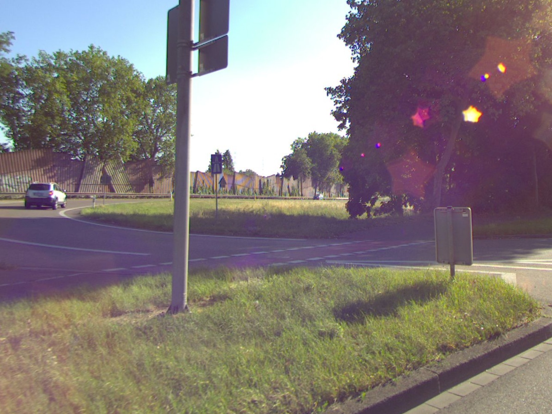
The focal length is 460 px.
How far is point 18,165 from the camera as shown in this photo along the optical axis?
4669cm

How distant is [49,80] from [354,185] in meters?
32.6

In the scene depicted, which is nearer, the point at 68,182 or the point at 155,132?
the point at 68,182

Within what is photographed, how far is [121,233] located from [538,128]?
24852 mm

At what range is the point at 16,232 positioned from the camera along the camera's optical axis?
50.7 ft

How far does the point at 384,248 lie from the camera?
1285cm

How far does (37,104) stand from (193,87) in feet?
160

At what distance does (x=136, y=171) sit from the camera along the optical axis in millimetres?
61890

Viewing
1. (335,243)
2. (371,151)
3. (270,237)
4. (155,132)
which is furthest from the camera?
(155,132)

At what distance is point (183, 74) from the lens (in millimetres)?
5073

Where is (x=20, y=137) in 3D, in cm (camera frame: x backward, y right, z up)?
(-5503, -2982, 788)

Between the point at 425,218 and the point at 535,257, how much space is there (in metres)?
12.4

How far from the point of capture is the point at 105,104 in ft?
188

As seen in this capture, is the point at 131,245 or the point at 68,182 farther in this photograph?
the point at 68,182

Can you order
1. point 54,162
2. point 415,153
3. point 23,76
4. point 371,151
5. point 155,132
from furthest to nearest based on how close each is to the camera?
point 155,132
point 54,162
point 23,76
point 415,153
point 371,151

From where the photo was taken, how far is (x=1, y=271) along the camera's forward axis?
28.3 ft

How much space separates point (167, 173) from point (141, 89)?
12.4 meters

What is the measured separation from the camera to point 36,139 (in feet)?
164

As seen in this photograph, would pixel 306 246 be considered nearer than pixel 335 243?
Yes

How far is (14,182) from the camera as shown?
1829 inches

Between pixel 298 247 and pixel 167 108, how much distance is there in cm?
5987

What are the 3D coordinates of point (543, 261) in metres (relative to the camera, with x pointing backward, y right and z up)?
(-9.84, 5.86, -1.14)

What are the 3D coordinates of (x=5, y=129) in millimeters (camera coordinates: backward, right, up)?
(-50500, -28915, 8021)
